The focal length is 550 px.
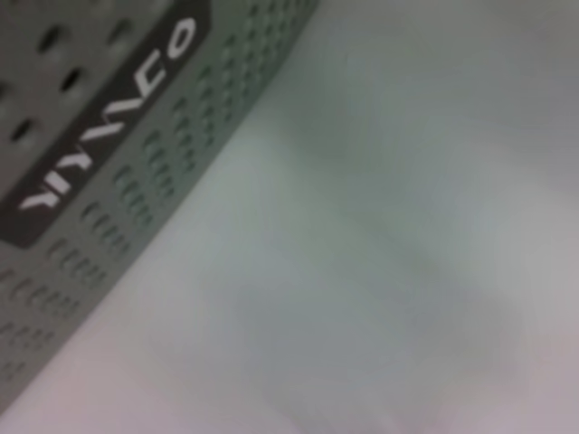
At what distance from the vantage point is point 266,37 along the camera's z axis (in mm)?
161

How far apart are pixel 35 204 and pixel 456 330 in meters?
0.158

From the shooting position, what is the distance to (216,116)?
0.158 meters

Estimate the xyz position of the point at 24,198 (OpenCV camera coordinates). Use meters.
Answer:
(-0.041, -0.004, 0.089)

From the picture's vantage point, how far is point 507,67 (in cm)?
23.4

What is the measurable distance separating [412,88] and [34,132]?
0.176m

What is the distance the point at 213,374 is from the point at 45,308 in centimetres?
7.2

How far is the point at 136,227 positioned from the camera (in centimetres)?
15.5

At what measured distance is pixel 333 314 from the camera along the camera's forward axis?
0.199 meters

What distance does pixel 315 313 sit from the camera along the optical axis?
19.9cm

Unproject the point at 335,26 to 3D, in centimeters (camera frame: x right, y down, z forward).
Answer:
(2.1, -8.0, 22.9)

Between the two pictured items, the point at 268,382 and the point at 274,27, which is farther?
the point at 268,382

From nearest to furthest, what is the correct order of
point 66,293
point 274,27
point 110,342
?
point 66,293, point 274,27, point 110,342

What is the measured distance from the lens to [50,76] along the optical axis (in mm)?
74

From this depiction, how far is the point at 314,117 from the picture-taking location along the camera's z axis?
0.713 ft

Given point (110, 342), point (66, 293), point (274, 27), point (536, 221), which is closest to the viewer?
point (66, 293)

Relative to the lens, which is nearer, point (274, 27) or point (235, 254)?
point (274, 27)

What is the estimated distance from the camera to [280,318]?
0.197 meters

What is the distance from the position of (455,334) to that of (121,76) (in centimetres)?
15.7

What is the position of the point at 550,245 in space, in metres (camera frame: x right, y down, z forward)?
(0.104, 0.010, 0.217)

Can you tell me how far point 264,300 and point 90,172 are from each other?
0.343ft

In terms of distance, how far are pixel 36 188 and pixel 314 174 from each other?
132 mm

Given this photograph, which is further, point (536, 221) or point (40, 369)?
point (536, 221)
